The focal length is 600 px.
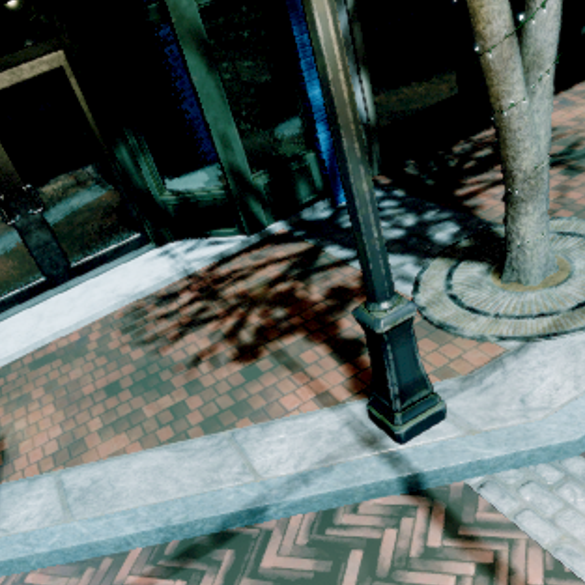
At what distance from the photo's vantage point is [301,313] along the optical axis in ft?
17.8

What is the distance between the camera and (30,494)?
13.8ft

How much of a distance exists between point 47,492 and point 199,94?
409cm

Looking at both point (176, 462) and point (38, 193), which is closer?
point (176, 462)

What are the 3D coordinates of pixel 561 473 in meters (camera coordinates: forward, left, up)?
(3.24, -1.53, -1.03)

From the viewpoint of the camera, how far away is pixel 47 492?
4167mm

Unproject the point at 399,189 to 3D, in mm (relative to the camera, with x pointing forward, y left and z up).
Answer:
(7259, -1236, 1118)

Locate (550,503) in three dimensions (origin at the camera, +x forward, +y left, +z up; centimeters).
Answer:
(309, -141, -115)

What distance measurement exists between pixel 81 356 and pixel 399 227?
3.44 m

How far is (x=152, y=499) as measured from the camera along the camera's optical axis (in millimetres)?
3794

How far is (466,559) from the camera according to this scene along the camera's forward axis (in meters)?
2.93

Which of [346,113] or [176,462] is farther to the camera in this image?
[176,462]

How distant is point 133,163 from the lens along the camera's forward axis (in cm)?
718

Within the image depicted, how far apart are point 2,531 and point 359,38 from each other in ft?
19.9

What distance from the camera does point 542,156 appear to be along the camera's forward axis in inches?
173

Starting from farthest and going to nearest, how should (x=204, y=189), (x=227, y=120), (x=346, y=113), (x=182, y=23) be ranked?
(x=204, y=189), (x=227, y=120), (x=182, y=23), (x=346, y=113)

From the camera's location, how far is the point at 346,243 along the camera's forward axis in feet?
20.8

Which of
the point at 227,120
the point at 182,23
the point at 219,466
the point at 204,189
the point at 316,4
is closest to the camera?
the point at 316,4

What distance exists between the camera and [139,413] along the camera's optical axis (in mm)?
4754

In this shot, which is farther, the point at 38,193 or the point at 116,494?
the point at 38,193

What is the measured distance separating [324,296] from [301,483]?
2.33 meters

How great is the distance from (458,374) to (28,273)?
17.3ft

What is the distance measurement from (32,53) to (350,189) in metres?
4.77
